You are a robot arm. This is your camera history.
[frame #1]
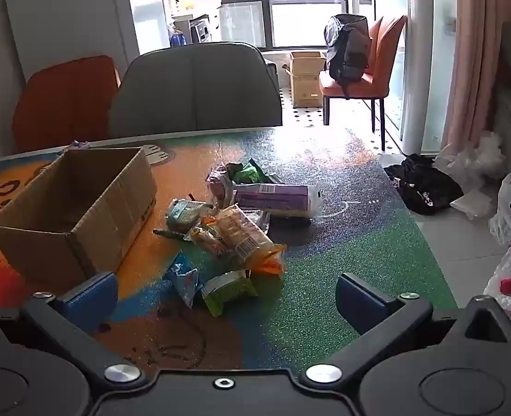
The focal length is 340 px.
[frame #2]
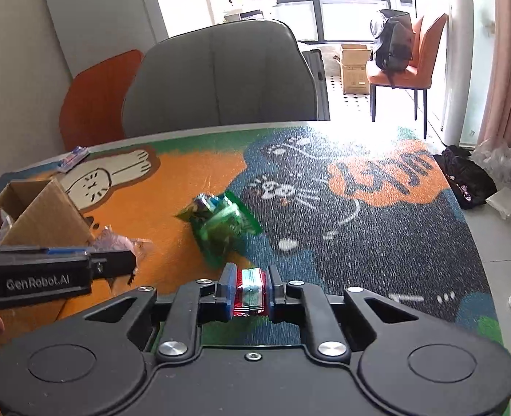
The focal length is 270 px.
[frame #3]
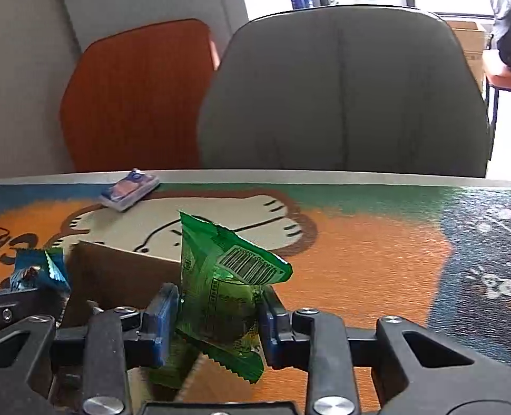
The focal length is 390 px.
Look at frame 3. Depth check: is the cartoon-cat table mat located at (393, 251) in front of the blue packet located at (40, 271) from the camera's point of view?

No.

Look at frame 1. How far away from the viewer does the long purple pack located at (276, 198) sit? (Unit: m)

0.489 m.

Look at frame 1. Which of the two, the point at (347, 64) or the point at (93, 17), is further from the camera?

The point at (347, 64).

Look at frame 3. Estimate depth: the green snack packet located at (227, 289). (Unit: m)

0.125 m.

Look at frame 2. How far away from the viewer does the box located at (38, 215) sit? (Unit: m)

0.194 m.

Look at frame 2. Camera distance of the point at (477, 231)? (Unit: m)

0.996 m.

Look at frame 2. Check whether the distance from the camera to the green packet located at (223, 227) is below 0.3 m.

Yes.

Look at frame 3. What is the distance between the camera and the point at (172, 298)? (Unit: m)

0.121 m.

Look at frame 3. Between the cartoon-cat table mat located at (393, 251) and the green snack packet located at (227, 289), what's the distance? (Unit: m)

0.278 m.

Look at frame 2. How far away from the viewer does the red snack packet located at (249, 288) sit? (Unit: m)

0.115 m.

